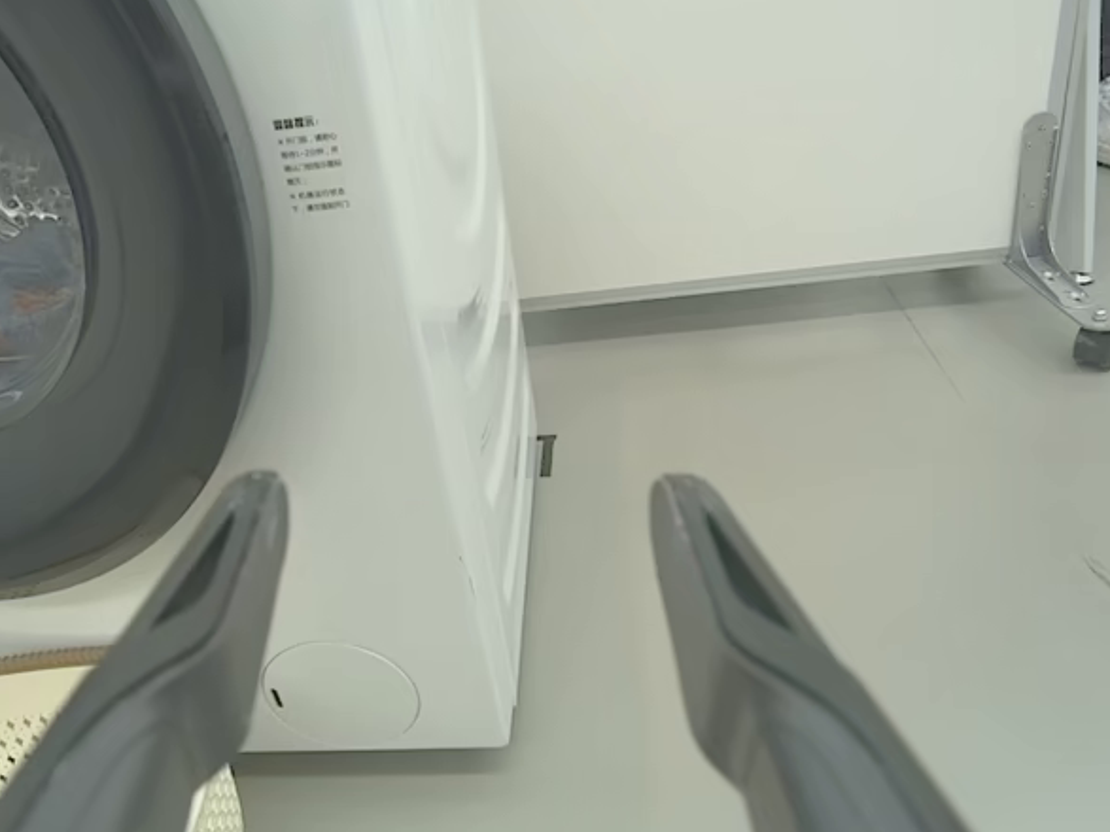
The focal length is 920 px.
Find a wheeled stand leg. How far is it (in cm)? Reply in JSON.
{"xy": [1067, 288], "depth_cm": 103.0}
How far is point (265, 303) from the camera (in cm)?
47.1
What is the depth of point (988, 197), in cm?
105.8
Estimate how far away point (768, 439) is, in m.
0.99
